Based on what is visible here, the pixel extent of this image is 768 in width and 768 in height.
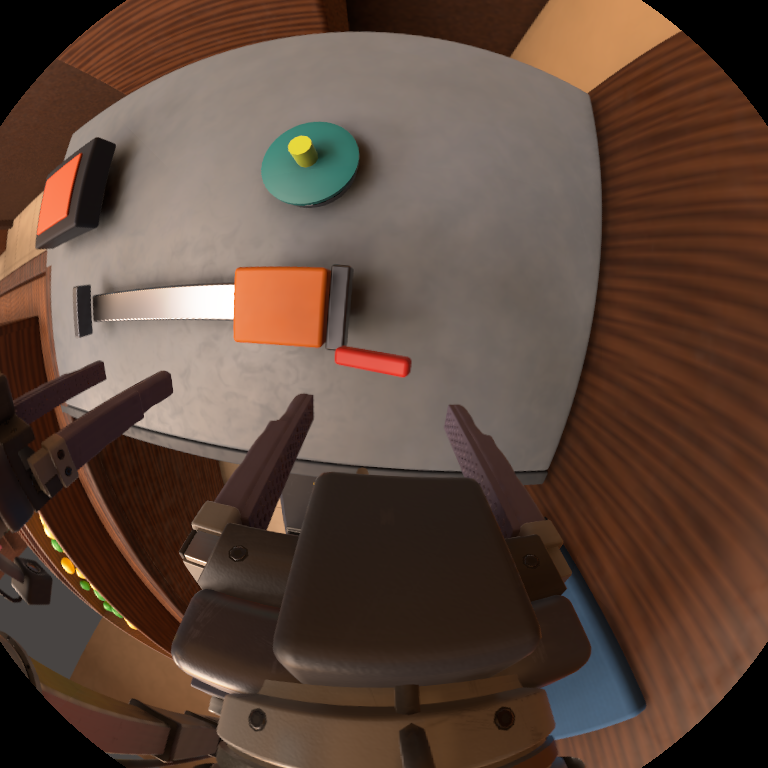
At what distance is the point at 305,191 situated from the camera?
0.256m

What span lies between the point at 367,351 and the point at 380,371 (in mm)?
23

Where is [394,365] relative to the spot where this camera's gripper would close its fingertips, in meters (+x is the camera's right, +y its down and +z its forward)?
(0.011, -0.034, 0.081)

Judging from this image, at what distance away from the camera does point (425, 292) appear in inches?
13.18

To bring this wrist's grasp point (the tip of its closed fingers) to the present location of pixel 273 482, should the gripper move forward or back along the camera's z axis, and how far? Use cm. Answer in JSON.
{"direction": "back", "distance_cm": 7.6}

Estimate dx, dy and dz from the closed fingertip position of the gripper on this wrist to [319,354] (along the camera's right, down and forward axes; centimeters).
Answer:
(-8.3, -5.6, 19.1)

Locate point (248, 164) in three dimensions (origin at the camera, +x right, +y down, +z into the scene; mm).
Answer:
(-186, -302, 267)

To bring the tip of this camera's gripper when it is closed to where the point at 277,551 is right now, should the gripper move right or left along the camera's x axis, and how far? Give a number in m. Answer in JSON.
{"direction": "left", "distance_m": 0.021}

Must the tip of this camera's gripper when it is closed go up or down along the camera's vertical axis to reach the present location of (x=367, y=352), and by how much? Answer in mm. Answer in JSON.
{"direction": "up", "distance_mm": 46}

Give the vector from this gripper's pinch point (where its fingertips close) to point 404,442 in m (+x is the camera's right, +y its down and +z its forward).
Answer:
(0.032, 0.069, 0.235)

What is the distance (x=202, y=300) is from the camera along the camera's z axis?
0.991 feet

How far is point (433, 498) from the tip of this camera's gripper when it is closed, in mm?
125

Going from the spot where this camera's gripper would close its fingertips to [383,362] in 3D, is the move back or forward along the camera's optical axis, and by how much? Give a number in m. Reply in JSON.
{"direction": "forward", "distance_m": 0.083}

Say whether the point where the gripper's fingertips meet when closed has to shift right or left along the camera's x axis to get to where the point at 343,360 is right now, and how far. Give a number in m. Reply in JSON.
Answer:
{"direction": "left", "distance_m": 0.037}

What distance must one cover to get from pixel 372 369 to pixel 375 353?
15 mm

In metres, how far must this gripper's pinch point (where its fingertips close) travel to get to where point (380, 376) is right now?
0.204

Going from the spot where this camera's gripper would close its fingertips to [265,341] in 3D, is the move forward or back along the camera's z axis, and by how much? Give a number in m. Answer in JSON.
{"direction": "forward", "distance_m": 0.096}

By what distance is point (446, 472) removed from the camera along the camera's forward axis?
1.400ft

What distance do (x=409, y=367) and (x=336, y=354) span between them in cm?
7.2

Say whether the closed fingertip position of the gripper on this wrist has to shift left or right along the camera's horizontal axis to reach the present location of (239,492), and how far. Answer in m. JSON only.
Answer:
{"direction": "left", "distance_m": 0.045}
